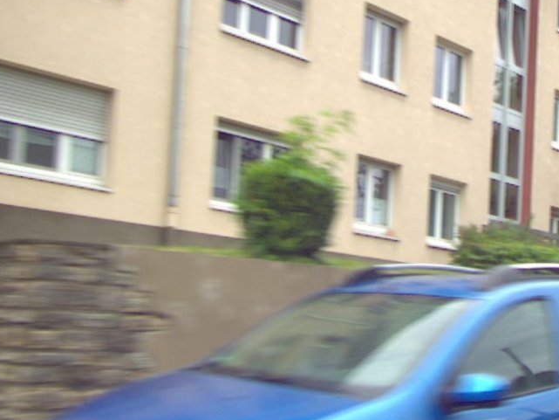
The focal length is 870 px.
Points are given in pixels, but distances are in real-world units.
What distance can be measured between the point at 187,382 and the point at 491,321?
4.51 feet

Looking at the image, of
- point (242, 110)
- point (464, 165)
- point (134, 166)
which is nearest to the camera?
point (134, 166)

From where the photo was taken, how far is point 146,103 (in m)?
13.1

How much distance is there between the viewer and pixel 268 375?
3782 mm

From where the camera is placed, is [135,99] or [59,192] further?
[135,99]

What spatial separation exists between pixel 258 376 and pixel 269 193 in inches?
154

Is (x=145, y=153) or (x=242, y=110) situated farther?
(x=242, y=110)

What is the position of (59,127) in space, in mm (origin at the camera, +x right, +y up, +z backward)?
(-3059, 1090, -12484)

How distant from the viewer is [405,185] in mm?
16892

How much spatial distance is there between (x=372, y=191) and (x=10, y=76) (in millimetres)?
8234

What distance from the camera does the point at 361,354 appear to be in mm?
5184

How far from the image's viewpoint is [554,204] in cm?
2068

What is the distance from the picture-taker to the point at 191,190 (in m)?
13.5

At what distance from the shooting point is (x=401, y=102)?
1696cm

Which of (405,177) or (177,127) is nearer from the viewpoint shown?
(177,127)

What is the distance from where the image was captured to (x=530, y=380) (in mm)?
4141

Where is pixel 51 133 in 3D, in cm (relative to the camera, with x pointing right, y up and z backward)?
(-328, 104, -1290)

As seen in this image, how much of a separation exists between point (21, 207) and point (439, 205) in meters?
9.11

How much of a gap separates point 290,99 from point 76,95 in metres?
3.88

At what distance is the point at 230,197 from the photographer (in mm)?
7749

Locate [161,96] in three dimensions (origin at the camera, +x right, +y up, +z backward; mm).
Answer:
(-1741, 1616, -13327)

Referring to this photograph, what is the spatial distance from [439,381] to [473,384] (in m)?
0.30

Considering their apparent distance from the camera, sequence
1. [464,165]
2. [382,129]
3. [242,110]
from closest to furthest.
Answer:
[242,110] → [382,129] → [464,165]
